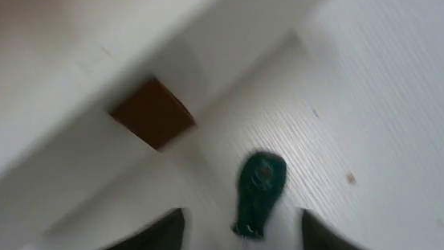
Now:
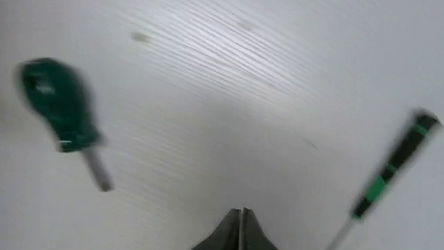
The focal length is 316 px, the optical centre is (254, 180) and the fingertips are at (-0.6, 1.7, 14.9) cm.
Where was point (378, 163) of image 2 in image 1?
out of view
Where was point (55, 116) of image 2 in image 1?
[256, 205]
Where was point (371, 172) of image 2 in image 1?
out of view
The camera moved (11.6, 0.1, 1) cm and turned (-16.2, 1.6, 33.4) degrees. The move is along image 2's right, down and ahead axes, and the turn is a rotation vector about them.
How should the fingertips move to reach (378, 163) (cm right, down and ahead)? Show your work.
Same point in image 1: out of view, so can't triangulate
Estimated depth: about 25.2 cm
Right of the camera = (x - centre x) * depth / focal length = (378 - 254) * 25.2 / 316 = 9.9 cm
Down from the camera = (y - centre y) * depth / focal length = (163 - 180) * 25.2 / 316 = -1.4 cm
From the fingertips = (right, down, depth) - fingertips = (9.9, -1.4, 25.2) - (-0.6, 1.7, 14.9) = (10.5, -3.1, 10.3) cm
If I closed now, would that point be between the fingertips? no
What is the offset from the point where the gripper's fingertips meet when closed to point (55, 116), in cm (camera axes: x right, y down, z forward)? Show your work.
Same point in image 1: (256, 205)
Lens distortion: small
Without the rotation = (256, 205) rotated by (16.2, -1.6, -33.4) degrees = (235, 117)
Parallax in x = 235 - 55 = 180 px
Pixels from centre = 235 - 254 = -19 px
Depth = (focal length * move right - pixels from centre * move ahead) / parallax = (316 * 11.6 - (-19) * 1) / 180 = (3665.6 - (-19)) / 180 = 3684.6 / 180 = 20.5 cm
Right of the camera: about -13.1 cm
Down from the camera: about -4.2 cm
From the fingertips = (right, down, depth) - fingertips = (-13.1, -4.2, 20.5) - (-0.6, 1.7, 14.9) = (-12.5, -5.9, 5.6) cm
If I closed now, would that point be between the fingertips? no
